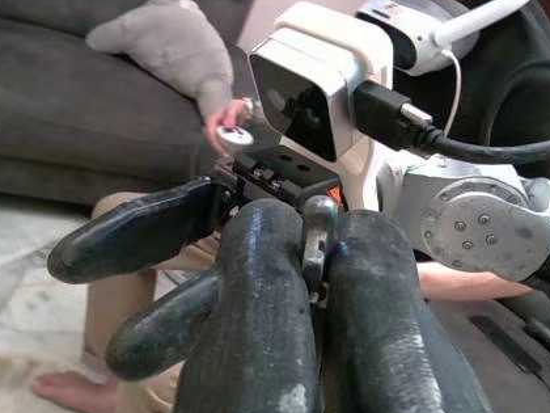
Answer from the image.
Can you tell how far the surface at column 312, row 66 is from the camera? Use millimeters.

182 millimeters

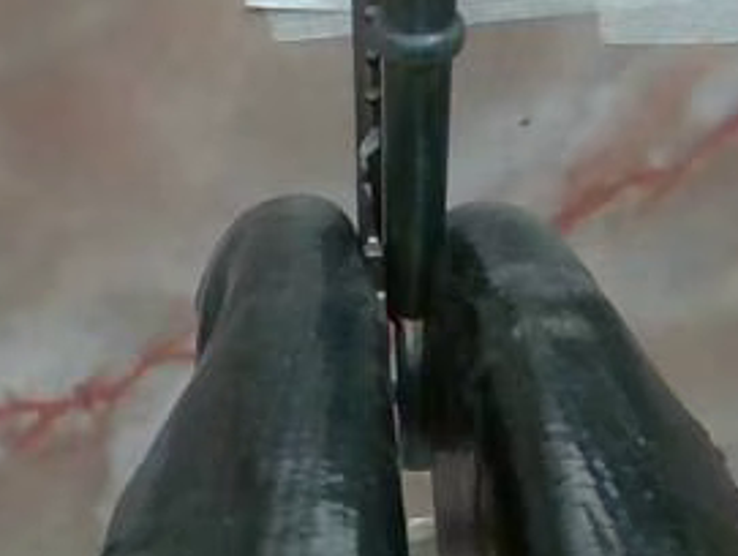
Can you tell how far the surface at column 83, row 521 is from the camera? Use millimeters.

227 millimeters

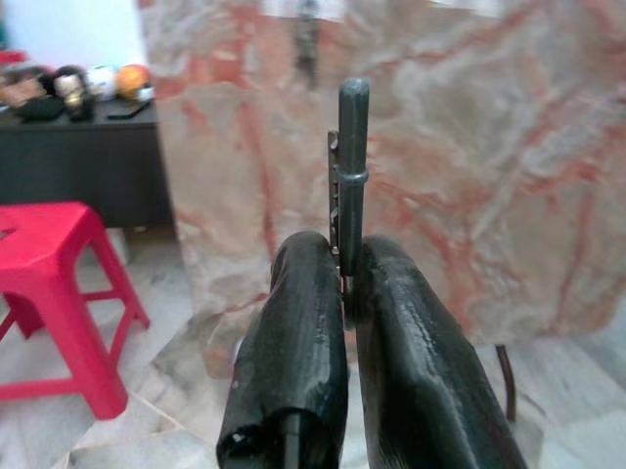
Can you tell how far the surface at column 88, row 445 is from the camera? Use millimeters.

855 millimeters

